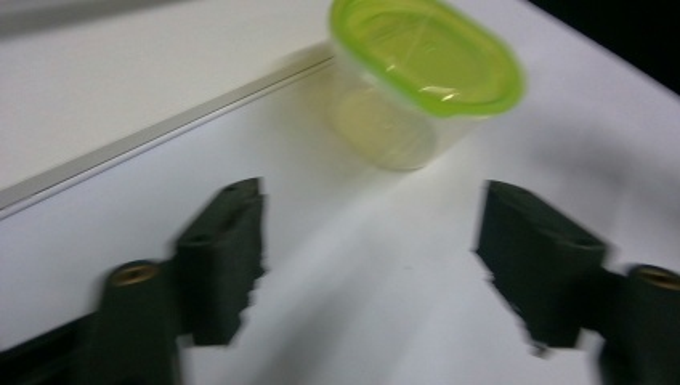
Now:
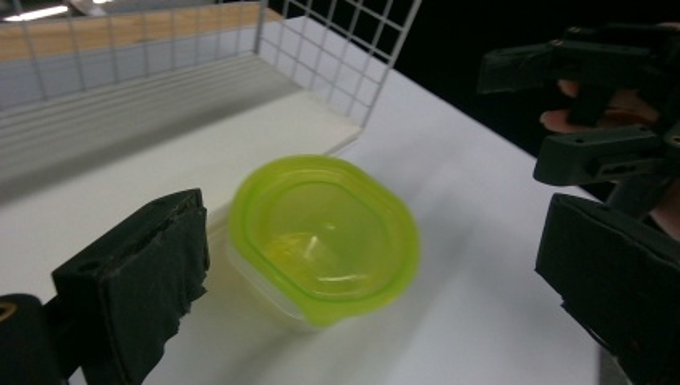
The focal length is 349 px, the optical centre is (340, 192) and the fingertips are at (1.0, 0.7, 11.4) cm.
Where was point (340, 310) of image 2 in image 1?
[455, 108]
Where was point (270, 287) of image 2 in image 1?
[379, 83]
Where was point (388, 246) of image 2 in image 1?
[488, 75]
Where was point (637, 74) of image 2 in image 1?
out of view
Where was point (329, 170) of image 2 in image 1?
[420, 4]
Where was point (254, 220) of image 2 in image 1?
[354, 24]
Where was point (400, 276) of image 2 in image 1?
[507, 95]
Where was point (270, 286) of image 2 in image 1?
[379, 81]
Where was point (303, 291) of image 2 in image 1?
[414, 89]
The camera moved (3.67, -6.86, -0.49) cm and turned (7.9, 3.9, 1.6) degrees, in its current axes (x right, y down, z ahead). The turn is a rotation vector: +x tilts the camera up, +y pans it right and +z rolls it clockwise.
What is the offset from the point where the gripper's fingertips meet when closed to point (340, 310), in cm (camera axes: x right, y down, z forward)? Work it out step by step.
Same point in image 1: (455, 108)
Lens distortion: small
Without the rotation = (455, 108) rotated by (-7.9, -3.9, -1.6) degrees = (425, 156)
Parallax in y = 156 - 310 = -154 px
Pixels from centre = 156 - 192 = -36 px
Depth = (focal length * move down - pixels from centre * move ahead) / parallax = (349 * (-6.86) - (-36) * (-0.49)) / (-154) = (-2394.14 - 17.64) / (-154) = -2411.78 / (-154) = 15.7 cm
Right of the camera = (x - centre x) * depth / focal length = (340 - 340) * 15.7 / 349 = 0.0 cm
Down from the camera = (y - centre y) * depth / focal length = (310 - 192) * 15.7 / 349 = 5.3 cm
From the fingertips = (right, down, depth) - fingertips = (0.0, 5.3, 15.7) - (1.0, 0.7, 11.4) = (-1.0, 4.6, 4.3) cm
Between the fingers? no
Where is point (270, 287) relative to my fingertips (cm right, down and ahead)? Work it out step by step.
Same point in image 1: (379, 83)
Lens distortion: small
Without the rotation = (379, 83) rotated by (-7.9, -3.9, -1.6) degrees = (352, 134)
Parallax in y = 134 - 287 = -153 px
Pixels from centre = 134 - 192 = -58 px
Depth = (focal length * move down - pixels from centre * move ahead) / parallax = (349 * (-6.86) - (-58) * (-0.49)) / (-153) = (-2394.14 - 28.42) / (-153) = -2422.56 / (-153) = 15.8 cm
Right of the camera = (x - centre x) * depth / focal length = (270 - 340) * 15.8 / 349 = -3.2 cm
Down from the camera = (y - centre y) * depth / focal length = (287 - 192) * 15.8 / 349 = 4.3 cm
From the fingertips = (right, down, depth) - fingertips = (-3.2, 4.3, 15.8) - (1.0, 0.7, 11.4) = (-4.2, 3.6, 4.4) cm
Between the fingers? no
